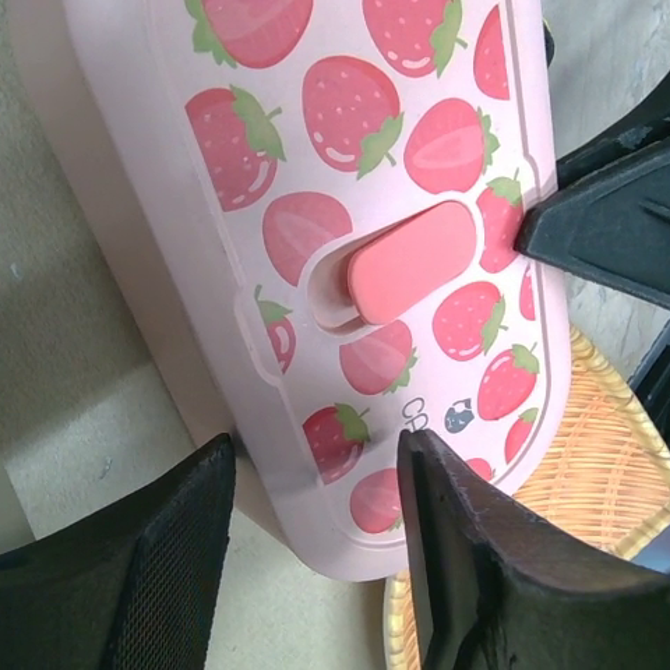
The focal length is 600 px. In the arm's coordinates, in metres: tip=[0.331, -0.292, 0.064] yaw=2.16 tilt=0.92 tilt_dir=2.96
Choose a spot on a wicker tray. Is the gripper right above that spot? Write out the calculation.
Wicker tray: pixel (607, 487)
Going straight down, the gripper lands at: (327, 438)
Error right in the picture: about 0.243 m
Error up in the picture: about -0.108 m
Picture right, in the arm's axes = (cos(yaw), sin(yaw)) = (cos(2.16), sin(2.16)) = (-0.556, 0.831)
Picture up, in the arm's axes = (-sin(yaw), cos(yaw)) = (-0.831, -0.556)
Move = error right * picture right + error up * picture up = 0.243 * (-0.556, 0.831) + (-0.108) * (-0.831, -0.556) = (-0.045, 0.262) m
New position = tip + move = (0.331, -0.292) + (-0.045, 0.262) = (0.286, -0.030) m
Distance to move = sqrt((-0.045)^2 + 0.262^2) = 0.266 m
Lined up (within 0.02 m)? 0.266 >= 0.02, so no
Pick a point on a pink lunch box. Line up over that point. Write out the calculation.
Pink lunch box: pixel (303, 140)
Going straight down, the gripper lands at: (327, 438)
Error right in the picture: about -0.013 m
Error up in the picture: about 0.069 m
Picture right, in the arm's axes = (cos(yaw), sin(yaw)) = (cos(2.16), sin(2.16)) = (-0.556, 0.831)
Picture up, in the arm's axes = (-sin(yaw), cos(yaw)) = (-0.831, -0.556)
Move = error right * picture right + error up * picture up = -0.013 * (-0.556, 0.831) + 0.069 * (-0.831, -0.556) = (-0.050, -0.049) m
New position = tip + move = (0.331, -0.292) + (-0.050, -0.049) = (0.281, -0.341) m
Distance to move = sqrt((-0.050)^2 + (-0.049)^2) = 0.070 m
Lined up before moving (within 0.02 m)? 0.070 >= 0.02, so no
